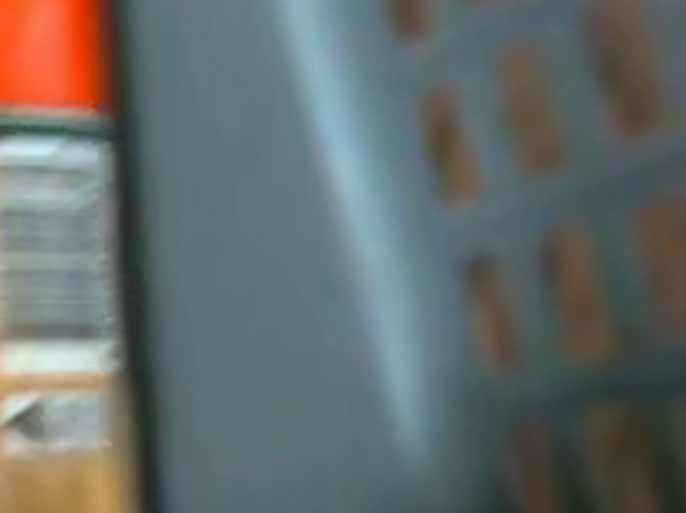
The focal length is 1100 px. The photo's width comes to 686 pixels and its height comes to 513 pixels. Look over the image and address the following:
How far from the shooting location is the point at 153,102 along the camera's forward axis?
24.6 centimetres

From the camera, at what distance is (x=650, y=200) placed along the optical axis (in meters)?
0.212

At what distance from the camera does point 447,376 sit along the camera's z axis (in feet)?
0.835

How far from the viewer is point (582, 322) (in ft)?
0.752

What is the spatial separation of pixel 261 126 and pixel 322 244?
3.0cm

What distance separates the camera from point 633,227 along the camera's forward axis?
217mm

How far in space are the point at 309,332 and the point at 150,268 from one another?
3.9 centimetres

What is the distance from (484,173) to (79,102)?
0.288ft

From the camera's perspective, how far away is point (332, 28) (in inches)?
10.11

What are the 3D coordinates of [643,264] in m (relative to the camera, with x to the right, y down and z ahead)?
(0.052, 0.002, 0.216)

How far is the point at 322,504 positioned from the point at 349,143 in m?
0.081

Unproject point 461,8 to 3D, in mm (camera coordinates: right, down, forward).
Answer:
(22, -50, 239)

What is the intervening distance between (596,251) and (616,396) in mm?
28

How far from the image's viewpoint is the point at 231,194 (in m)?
0.249

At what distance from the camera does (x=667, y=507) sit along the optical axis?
0.221 metres

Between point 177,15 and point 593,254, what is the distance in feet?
0.336

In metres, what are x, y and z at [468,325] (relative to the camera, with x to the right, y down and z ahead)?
(0.026, 0.016, 0.252)

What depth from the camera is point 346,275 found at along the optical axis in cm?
25.5
